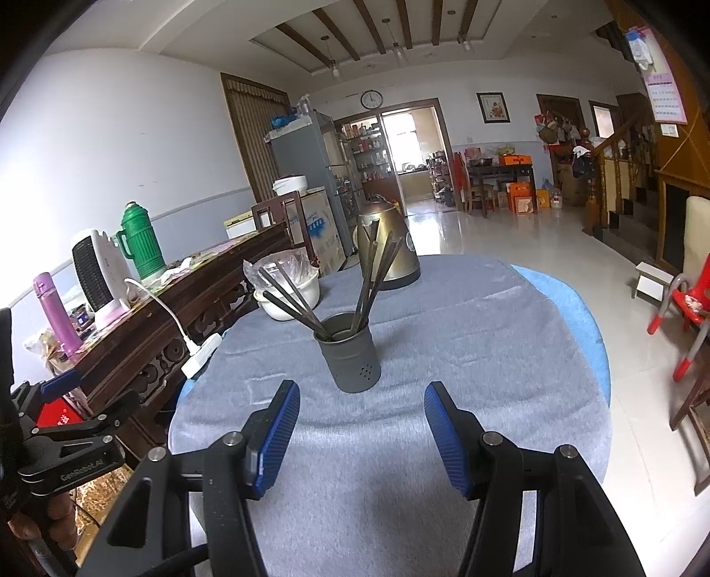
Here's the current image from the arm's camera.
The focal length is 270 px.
camera distance: the point at (195,202) less than the point at (283,90)?
[1] Yes
[2] No
=> 1
In three-dimensional space, how far apart are the point at (266,399) and the point at (283,90)?
[1] 2.91 m
[2] 4.44 m
=> 2
Report the point-to-point distance between the point at (195,202) and the point at (173,125).
[1] 1.14 m
[2] 0.72 m
=> 2
Is the point at (158,169) further back in the scene than the point at (266,399)?
[1] No
[2] Yes
=> 2
